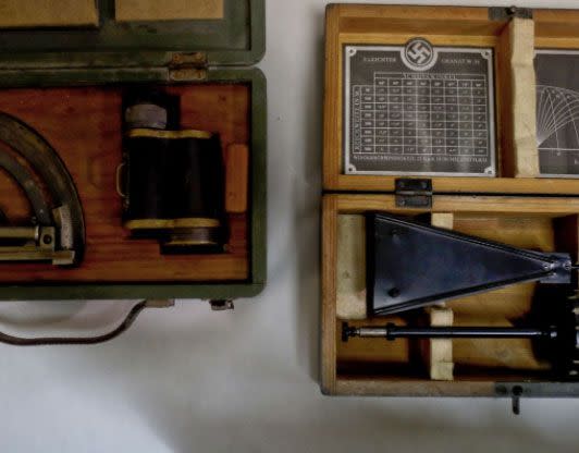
The distance between the lens and the metal latch at 509,13 is 739mm.
The distance from the camera to the wooden block at 441,319 is 728mm.
In the real scene, the black cylindrical instrument at 172,180 and the black triangular caliper at 445,264 are separated by 233mm, point to point.
Going straight from the metal rod at 446,332 to the wooden block at 441,319 covers 13mm.
The photo places the metal plate with swastika at a depth of 761mm.
